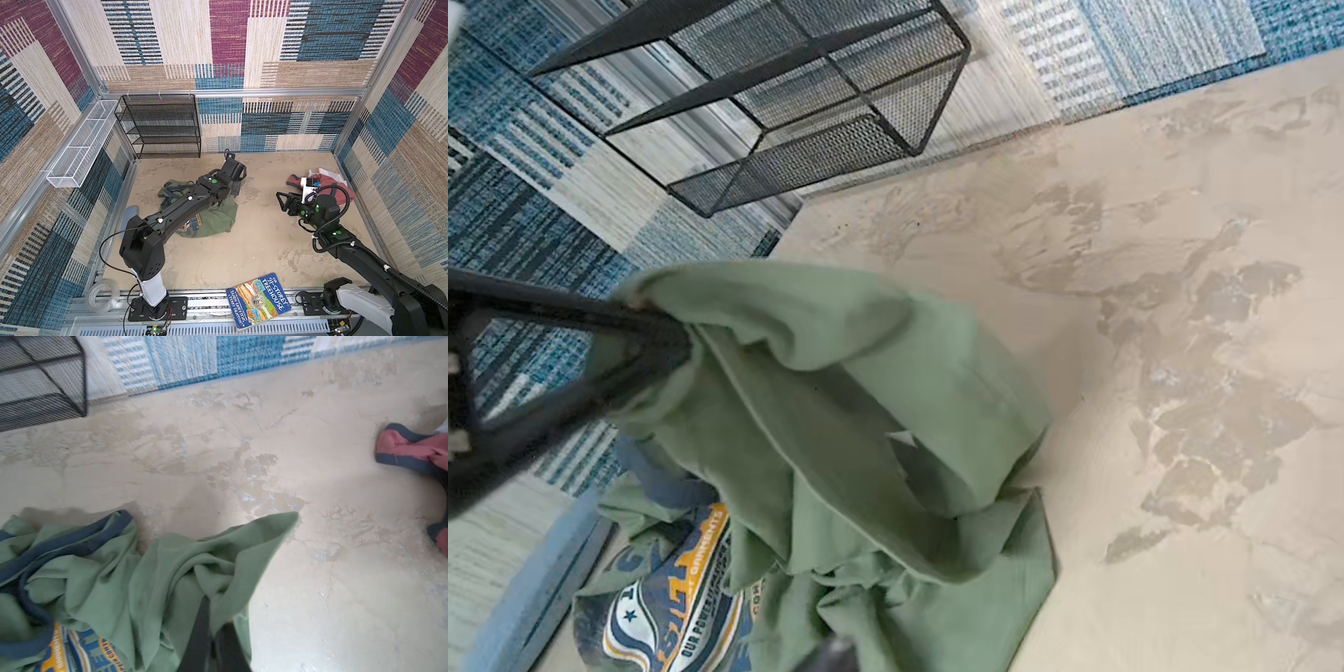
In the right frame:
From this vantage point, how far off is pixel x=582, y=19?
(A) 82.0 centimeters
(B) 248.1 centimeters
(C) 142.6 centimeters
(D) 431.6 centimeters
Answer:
A
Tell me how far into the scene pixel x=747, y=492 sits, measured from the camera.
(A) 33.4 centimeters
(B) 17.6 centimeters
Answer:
A
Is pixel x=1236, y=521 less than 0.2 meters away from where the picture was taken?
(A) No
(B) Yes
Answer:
A
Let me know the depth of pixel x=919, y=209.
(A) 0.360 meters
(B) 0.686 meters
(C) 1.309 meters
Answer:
B
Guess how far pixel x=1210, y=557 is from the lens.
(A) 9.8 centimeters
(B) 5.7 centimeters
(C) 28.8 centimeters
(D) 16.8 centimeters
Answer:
C
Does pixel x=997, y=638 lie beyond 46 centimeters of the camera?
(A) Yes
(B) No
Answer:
B
